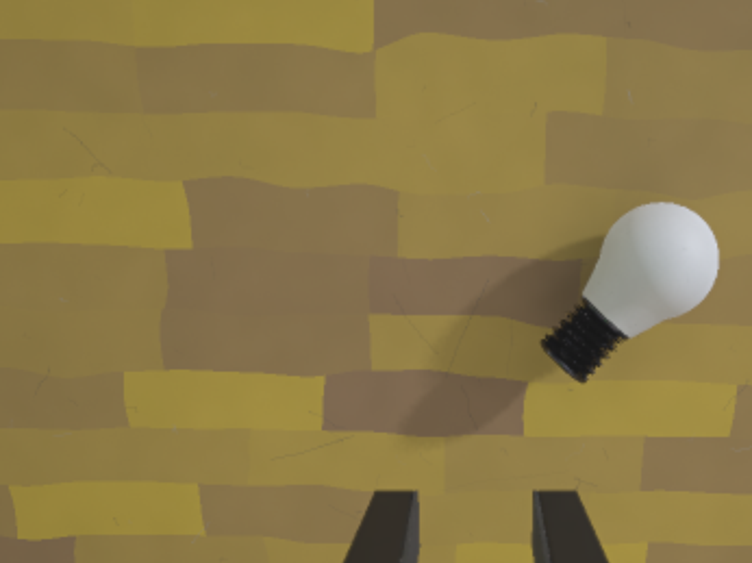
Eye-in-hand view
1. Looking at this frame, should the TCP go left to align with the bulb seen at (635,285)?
Nope
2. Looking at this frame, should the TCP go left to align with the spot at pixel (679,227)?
Nope
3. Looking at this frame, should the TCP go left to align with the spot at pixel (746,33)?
Nope
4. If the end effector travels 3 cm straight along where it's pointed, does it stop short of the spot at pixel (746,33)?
Yep
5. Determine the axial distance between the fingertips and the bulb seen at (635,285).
26 mm
